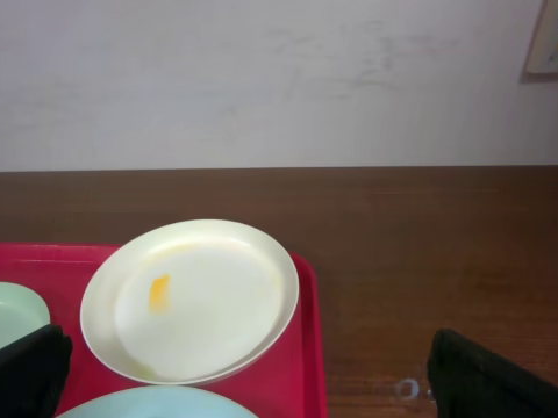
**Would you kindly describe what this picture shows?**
A pinkish-red tray holding a white plate with a yellow-orange mark and parts of pale green and pale blue dishes sits on a dark brown wooden surface against a pale wall, with dark gripper fingers at the lower edges.

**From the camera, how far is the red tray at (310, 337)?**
11.6 inches

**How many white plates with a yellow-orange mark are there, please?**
There is one white plate with a yellow-orange mark.

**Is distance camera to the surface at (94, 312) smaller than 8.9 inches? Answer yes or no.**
No

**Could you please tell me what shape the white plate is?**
The white plate is round.

